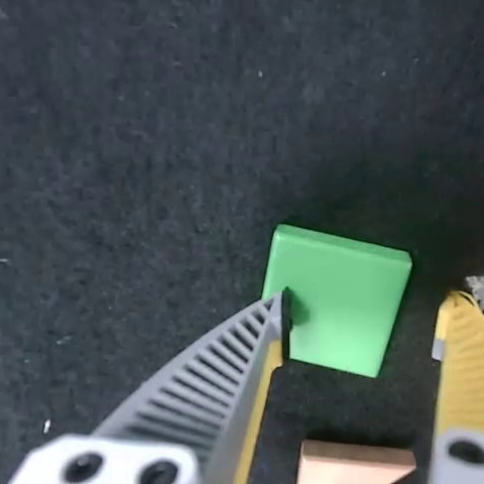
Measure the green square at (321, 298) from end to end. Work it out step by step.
Actual size ≈ 3.4 cm
Opposite edges: (264, 286), (395, 315)
Size in the image = √((395 - 264)² + (315 - 286)²) = 134 px
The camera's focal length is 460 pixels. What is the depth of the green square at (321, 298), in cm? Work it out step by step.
Depth = focal length · actual size / size in the image = 460 · 3.4 / 134 = 11.7 cm
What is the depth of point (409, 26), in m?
0.098
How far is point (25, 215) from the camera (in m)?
0.114
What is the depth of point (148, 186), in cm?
11.1
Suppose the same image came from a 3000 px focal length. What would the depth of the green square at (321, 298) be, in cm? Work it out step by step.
Depth = focal length · actual size / size in the image = 3000 · 3.4 / 134 = 76.1 cm
